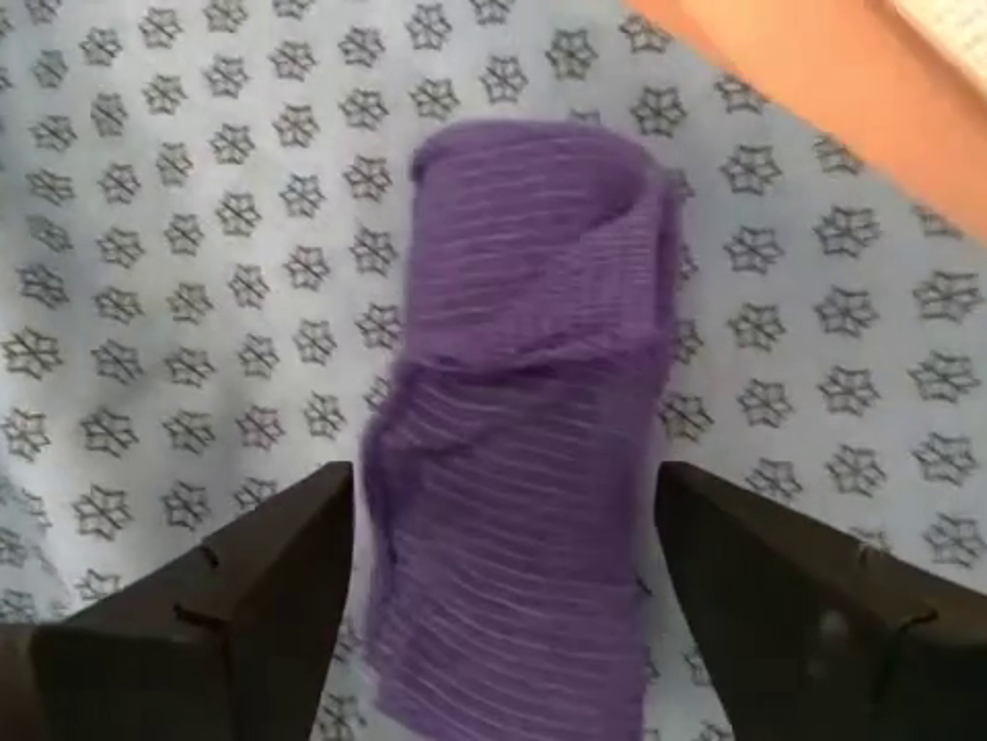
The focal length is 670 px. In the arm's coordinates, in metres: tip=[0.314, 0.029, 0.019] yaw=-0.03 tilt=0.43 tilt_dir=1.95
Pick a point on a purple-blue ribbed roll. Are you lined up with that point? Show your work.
Purple-blue ribbed roll: pixel (521, 412)
Spot straight below the gripper: (504, 488)
Gap right in the image: about 0.003 m
Gap up in the image: about 0.013 m
Image right, in the arm's axes = (cos(yaw), sin(yaw)) = (cos(-0.03), sin(-0.03)) = (1.000, -0.030)
Image up, in the arm's axes = (-sin(yaw), cos(yaw)) = (0.030, 1.000)
Move = gap right * image right + gap up * image up = 0.003 * (1.000, -0.030) + 0.013 * (0.030, 1.000) = (0.003, 0.013) m
Target = tip + move = (0.314, 0.029) + (0.003, 0.013) = (0.317, 0.042) m
Length of the move = sqrt(0.003^2 + 0.013^2) = 0.013 m
Lined up (within 0.02 m)? 0.013 < 0.02, so yes
